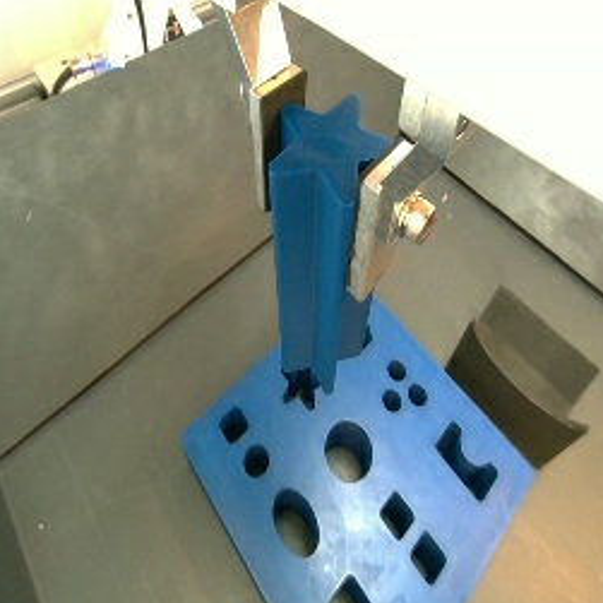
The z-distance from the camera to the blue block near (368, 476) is 32.4cm.
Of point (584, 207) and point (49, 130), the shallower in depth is point (49, 130).
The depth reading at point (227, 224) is 47.2cm.
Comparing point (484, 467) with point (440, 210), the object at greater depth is point (440, 210).
